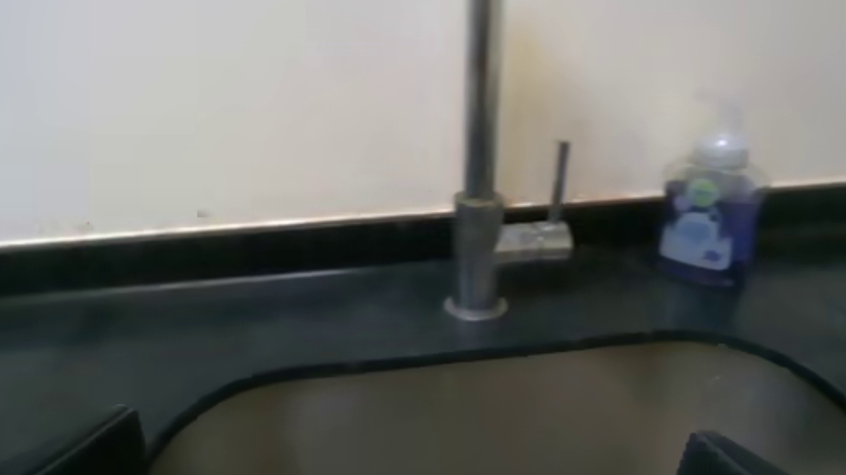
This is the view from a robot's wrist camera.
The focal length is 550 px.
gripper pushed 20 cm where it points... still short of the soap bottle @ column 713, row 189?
Yes.

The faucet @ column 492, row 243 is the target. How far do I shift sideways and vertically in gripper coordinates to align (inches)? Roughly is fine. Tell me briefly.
You'd move 2 in right and 4 in down.

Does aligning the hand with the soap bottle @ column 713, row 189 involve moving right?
Yes.

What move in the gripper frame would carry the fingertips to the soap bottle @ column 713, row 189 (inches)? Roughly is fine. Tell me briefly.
Go 9 in right, 3 in down and 13 in forward.

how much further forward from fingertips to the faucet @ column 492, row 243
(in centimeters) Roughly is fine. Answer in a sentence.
Depth-wise, along the approach, the faucet @ column 492, row 243 lies in front of the fingers by 29 cm.

